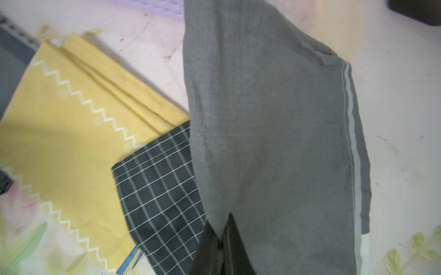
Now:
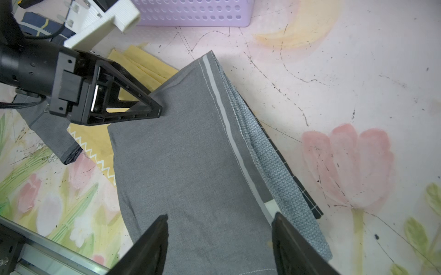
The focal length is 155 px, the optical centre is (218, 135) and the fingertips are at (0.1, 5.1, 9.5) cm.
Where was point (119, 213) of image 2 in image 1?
[79, 258]
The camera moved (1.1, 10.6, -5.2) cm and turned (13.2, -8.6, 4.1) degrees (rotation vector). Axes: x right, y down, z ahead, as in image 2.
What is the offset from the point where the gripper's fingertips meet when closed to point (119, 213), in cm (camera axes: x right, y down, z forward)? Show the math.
Match in image 1: (79, 258)
Lens distortion: small
Corrected for the turn = (79, 258) rotated by (-13.2, 8.6, -4.1) degrees = (100, 319)
Parallax in y = 319 - 213 = 106 px
Pixels from centre = 319 - 135 = 184 px
Depth = (focal length * move down - pixels from centre * move ahead) / parallax = (155 * 10.6 - 184 * (-5.2)) / 106 = (1643 - (-956.8)) / 106 = 2599.8 / 106 = 24.5 cm
Right of the camera: about -15.7 cm
Down from the camera: about 11.6 cm
From the fingertips = (right, down, depth) - fingertips = (-15.7, 11.6, 24.5) - (0.1, 5.1, 9.5) = (-15.8, 6.5, 15.0) cm
Is that point where the fingertips would close? no
